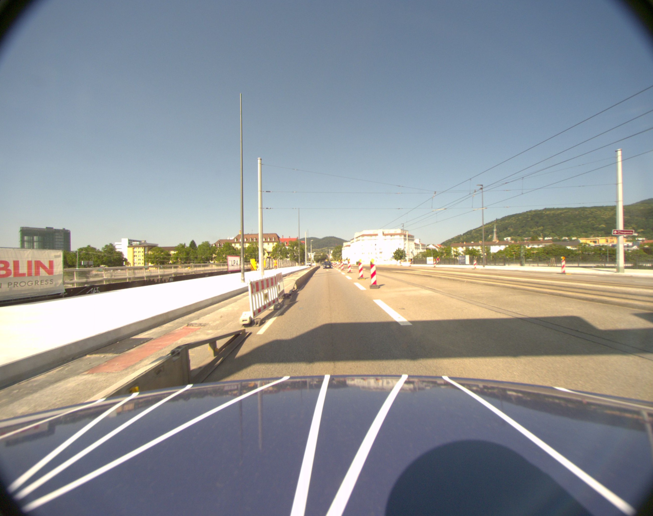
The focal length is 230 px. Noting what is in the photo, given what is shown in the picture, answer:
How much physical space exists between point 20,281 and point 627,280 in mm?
29816

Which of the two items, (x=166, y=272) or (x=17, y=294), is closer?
(x=17, y=294)

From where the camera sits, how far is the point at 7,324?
572cm

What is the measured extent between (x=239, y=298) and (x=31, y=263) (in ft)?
23.5

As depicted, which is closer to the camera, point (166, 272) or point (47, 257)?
point (47, 257)

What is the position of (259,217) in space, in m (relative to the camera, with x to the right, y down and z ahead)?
(-5.52, -3.46, 18.48)

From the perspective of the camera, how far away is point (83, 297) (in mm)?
9977

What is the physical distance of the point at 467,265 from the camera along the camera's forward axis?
43.1 m

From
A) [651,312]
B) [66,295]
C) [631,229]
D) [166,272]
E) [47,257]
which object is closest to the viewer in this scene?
[651,312]

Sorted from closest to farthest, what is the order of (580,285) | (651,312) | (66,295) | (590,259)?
(651,312) → (66,295) → (580,285) → (590,259)

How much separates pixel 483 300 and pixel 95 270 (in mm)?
16361

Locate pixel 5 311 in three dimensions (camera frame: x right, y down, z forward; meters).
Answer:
(-10.66, 1.67, 7.58)

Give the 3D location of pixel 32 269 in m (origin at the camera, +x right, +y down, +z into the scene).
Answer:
(-10.59, 0.34, 8.22)

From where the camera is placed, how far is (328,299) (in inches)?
368

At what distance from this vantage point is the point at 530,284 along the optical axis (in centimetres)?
1067

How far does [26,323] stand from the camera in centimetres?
584

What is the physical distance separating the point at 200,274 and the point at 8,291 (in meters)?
11.6

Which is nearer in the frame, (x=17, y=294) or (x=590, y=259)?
(x=17, y=294)

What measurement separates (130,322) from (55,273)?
6.44 metres

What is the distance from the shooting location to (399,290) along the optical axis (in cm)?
1110

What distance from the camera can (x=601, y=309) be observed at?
6090mm

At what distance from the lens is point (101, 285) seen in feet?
35.5

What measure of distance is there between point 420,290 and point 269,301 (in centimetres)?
741
